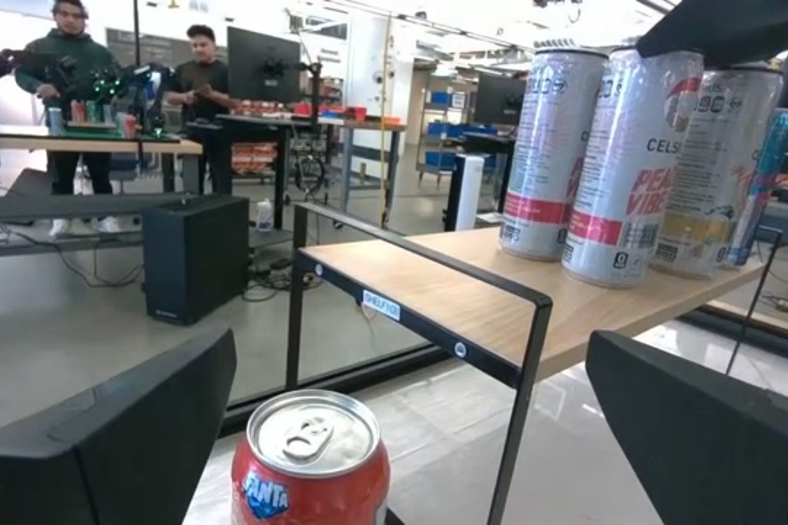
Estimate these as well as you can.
gripper-frame up/down to the red canned beverage located at 310,474: Down 3 in
gripper-frame up/down to the white can located at 647,101: Up 2 in
the white can located at 647,101 sideways distance from gripper: Right 7 in
the red canned beverage located at 310,474 side relative to gripper (left/right): Left
camera-to-red canned beverage located at 310,474 distance: 7 in
depth at the white can located at 647,101: 12 in
